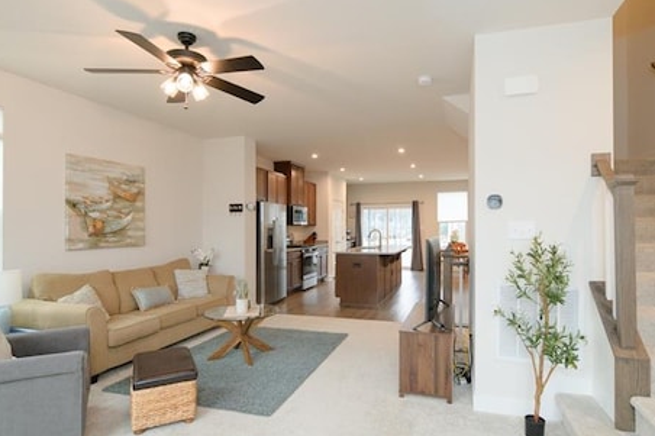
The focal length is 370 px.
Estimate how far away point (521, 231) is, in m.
2.69
